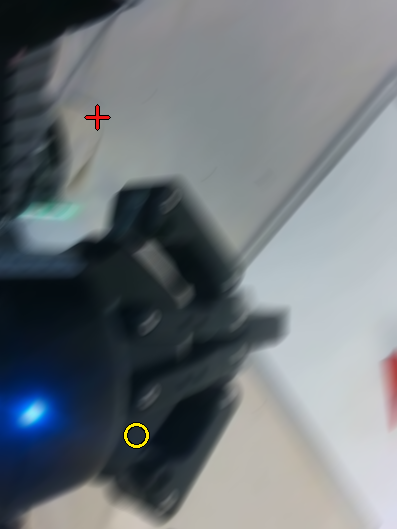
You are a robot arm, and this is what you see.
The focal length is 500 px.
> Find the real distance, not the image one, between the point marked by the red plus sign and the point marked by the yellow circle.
62.7 centimetres
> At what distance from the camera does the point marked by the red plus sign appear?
70.2 centimetres
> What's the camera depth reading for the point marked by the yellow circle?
13.9 centimetres
